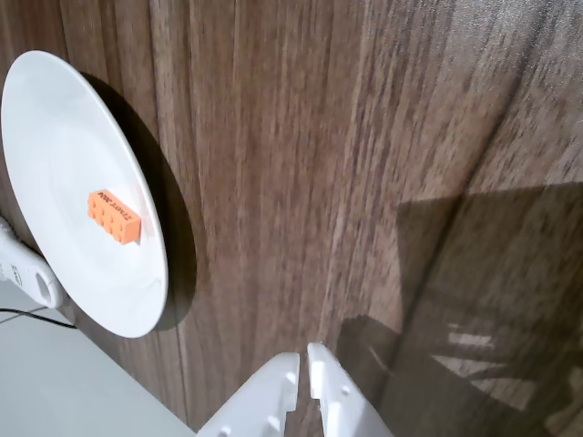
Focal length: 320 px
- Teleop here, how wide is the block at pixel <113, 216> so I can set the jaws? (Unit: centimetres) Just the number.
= 2.0
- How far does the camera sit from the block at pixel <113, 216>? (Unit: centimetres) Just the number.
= 19.4
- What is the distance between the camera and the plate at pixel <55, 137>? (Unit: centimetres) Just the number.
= 22.6
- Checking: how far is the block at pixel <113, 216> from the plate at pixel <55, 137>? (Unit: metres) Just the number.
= 0.087
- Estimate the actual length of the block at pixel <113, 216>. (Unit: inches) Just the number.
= 1.7
